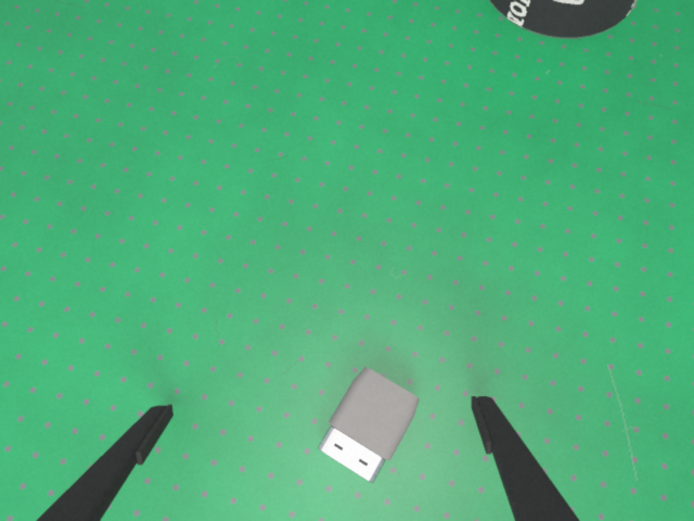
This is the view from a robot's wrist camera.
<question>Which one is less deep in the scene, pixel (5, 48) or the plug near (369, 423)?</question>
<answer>plug near (369, 423)</answer>
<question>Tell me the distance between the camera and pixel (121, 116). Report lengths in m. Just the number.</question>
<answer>0.234</answer>
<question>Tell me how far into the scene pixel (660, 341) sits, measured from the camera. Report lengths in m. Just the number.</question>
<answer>0.187</answer>
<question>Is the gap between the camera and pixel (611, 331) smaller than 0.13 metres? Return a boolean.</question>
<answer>False</answer>
